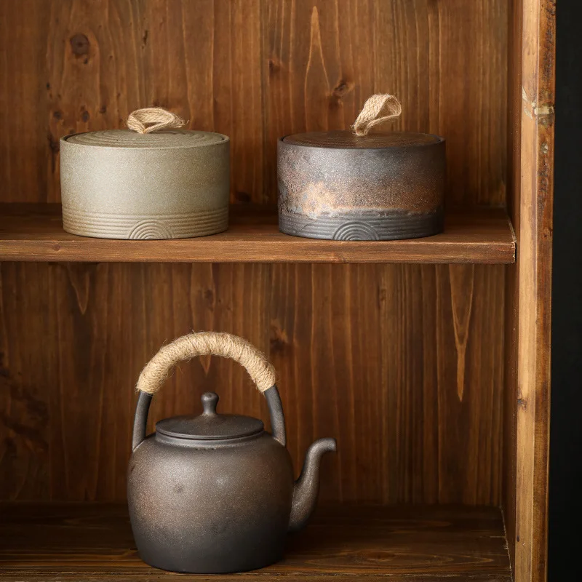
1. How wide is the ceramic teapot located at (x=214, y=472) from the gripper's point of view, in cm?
18.3 cm
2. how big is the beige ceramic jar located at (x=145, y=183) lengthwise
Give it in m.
0.144 m
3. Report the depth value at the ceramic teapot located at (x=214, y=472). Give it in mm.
1328 mm
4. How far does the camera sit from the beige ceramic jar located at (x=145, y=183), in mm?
1313 mm
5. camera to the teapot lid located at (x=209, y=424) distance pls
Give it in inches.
53.6 in
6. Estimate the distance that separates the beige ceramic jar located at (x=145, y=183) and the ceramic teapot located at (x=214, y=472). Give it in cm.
25.5 cm
